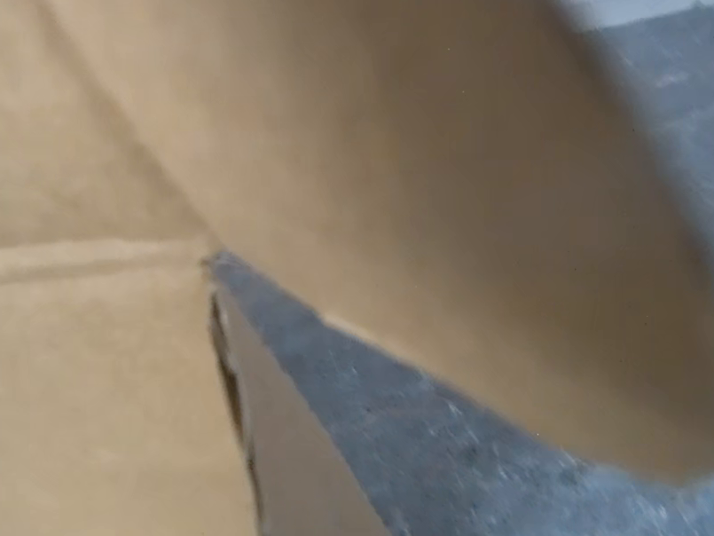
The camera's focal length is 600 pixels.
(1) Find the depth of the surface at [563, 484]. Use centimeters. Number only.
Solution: 23.0
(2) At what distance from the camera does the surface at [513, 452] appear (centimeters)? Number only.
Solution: 24.0
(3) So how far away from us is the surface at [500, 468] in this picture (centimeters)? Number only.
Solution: 23.8
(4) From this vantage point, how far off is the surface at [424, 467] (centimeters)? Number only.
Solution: 24.6
